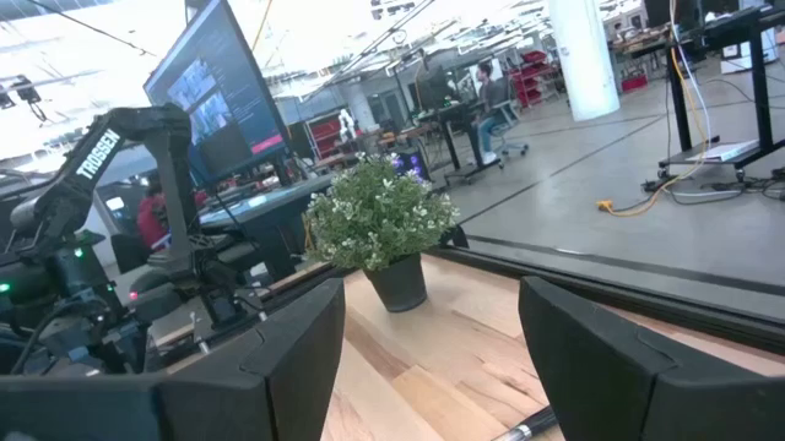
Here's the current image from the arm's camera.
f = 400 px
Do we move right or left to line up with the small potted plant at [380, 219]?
left
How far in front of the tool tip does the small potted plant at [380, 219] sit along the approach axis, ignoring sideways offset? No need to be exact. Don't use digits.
thirty-seven centimetres
